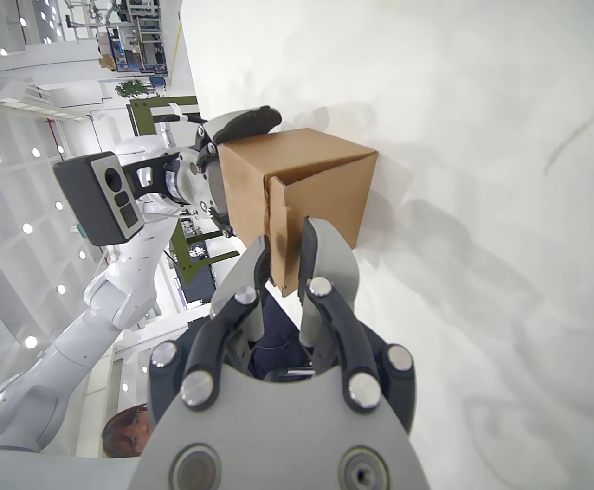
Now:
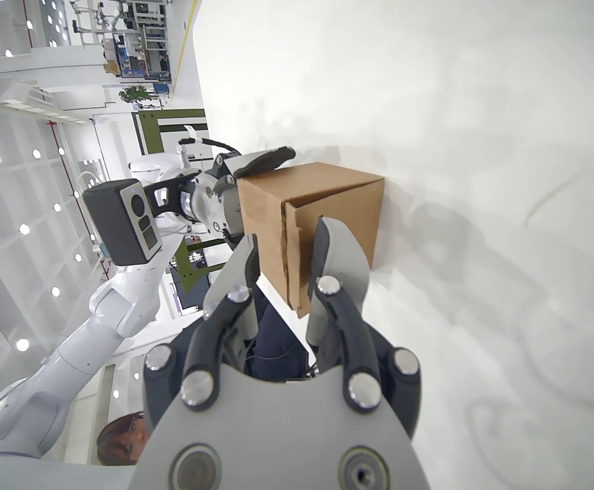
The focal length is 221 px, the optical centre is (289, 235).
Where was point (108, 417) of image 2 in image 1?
[117, 409]
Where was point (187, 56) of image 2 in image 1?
[182, 47]
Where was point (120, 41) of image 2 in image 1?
[115, 35]
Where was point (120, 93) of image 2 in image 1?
[117, 87]
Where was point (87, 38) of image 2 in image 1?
[81, 33]
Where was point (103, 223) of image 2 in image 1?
[76, 201]
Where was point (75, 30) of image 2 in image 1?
[68, 26]
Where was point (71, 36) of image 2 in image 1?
[65, 31]
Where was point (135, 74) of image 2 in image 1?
[130, 67]
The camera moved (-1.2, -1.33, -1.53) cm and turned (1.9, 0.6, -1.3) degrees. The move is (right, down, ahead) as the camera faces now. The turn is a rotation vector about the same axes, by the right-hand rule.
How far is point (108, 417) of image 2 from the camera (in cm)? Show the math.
Same point in image 1: (117, 409)
Lens distortion: too large to triangulate
Depth ≈ 387.7 cm
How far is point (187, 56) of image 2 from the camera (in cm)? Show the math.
Same point in image 1: (182, 47)
Lens distortion: too large to triangulate
Depth ≈ 310.5 cm
